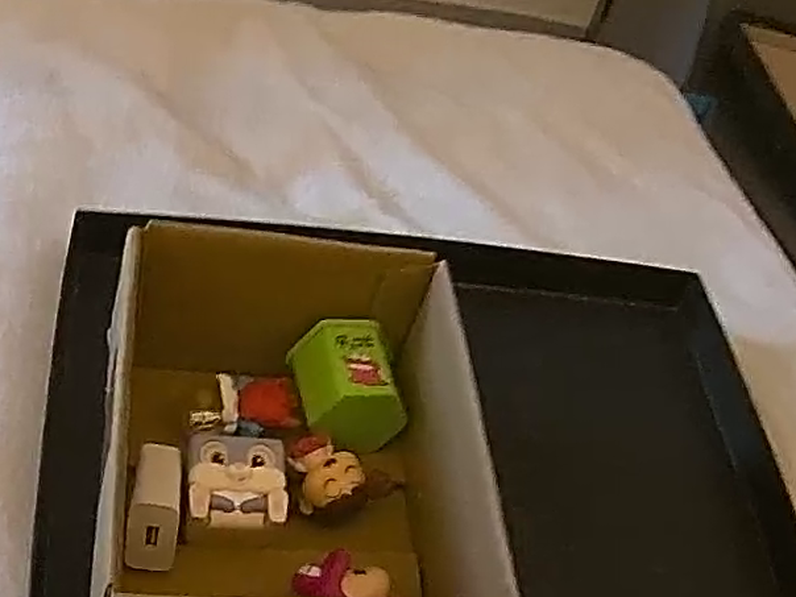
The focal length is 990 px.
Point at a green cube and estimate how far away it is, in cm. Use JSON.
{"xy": [348, 381], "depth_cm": 45.4}
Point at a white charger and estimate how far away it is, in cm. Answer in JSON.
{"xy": [156, 523], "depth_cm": 39.8}
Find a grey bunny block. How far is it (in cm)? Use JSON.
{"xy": [237, 473], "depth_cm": 41.8}
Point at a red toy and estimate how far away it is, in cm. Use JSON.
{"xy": [269, 398], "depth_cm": 46.9}
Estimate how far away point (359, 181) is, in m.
0.672
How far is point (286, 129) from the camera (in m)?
0.698
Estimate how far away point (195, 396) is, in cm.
48.2
